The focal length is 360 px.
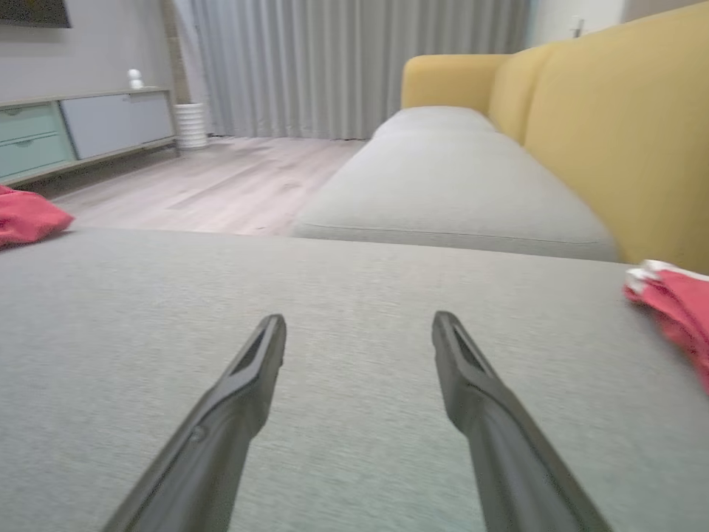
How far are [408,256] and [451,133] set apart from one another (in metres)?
1.084

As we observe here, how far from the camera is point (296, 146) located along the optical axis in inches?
132.47

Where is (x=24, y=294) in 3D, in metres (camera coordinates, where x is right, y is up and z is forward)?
(-0.308, -0.026, 0.328)

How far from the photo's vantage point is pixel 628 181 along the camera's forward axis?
24.23 inches

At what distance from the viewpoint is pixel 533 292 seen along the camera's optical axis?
12.79 inches

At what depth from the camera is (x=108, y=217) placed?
1706 mm

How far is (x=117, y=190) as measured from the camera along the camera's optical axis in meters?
2.134

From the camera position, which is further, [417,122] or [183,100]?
[183,100]

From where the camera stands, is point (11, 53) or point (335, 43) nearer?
point (11, 53)

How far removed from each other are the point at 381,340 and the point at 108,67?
10.748ft

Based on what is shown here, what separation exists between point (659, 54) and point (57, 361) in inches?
34.53

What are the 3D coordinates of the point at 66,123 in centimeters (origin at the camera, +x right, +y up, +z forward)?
(-160.0, 79.4, 203.1)

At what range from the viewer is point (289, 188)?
6.851ft

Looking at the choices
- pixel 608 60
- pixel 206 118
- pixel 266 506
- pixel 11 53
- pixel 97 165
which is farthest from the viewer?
pixel 206 118

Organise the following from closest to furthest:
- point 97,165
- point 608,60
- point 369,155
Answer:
point 608,60
point 369,155
point 97,165

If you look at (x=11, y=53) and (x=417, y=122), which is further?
(x=11, y=53)

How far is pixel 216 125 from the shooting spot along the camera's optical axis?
13.116 feet

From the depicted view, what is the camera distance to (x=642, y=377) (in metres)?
0.228

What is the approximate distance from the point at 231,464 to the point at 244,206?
1.857 metres

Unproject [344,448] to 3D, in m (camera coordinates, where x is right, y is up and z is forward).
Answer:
(-0.005, -0.096, 0.183)

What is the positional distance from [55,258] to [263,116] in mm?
3802

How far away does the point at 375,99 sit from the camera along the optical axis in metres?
3.549

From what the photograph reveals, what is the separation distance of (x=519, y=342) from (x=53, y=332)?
1.157 feet
